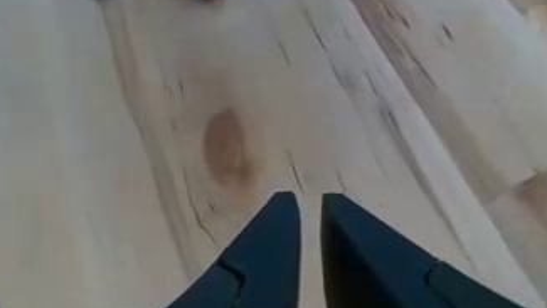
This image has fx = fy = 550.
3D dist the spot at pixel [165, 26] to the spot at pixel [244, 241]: 0.170 m
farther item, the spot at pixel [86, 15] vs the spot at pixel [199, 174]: the spot at pixel [86, 15]
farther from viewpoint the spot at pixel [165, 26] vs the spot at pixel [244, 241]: the spot at pixel [165, 26]
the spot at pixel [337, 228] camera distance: 0.090 m
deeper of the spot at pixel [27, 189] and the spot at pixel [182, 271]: the spot at pixel [27, 189]
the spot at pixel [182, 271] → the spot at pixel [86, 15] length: 0.136 m
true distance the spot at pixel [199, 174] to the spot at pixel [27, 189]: 0.079 m
